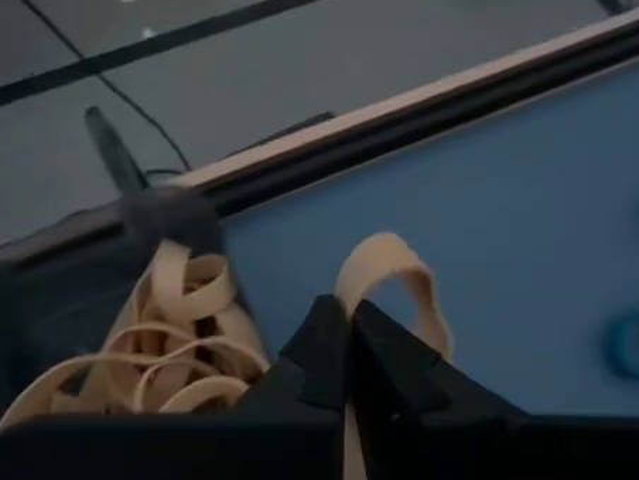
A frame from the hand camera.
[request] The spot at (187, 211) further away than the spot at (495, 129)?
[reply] Nope.
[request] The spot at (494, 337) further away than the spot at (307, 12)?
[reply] Nope.
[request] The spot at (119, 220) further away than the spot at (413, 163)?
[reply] Nope.
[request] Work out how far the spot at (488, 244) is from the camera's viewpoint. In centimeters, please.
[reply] 29.5cm.
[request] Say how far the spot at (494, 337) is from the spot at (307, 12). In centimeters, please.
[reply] 143.8cm.
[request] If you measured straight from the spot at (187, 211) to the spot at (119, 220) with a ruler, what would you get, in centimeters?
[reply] 5.0cm.
